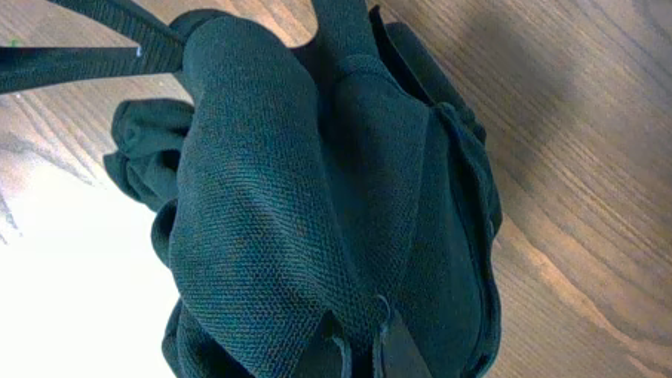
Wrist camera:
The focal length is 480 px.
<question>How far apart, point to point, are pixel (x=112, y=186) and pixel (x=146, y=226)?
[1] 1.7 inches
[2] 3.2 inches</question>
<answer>[1] 1.7 inches</answer>
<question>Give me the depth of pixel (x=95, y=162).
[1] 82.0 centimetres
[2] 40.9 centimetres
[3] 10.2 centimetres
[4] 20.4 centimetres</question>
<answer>[2] 40.9 centimetres</answer>
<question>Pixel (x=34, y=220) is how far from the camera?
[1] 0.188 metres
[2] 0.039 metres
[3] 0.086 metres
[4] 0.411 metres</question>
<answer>[4] 0.411 metres</answer>
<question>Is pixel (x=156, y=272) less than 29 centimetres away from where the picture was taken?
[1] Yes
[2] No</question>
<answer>[2] No</answer>
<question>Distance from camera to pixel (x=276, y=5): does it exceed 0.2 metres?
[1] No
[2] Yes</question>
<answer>[2] Yes</answer>
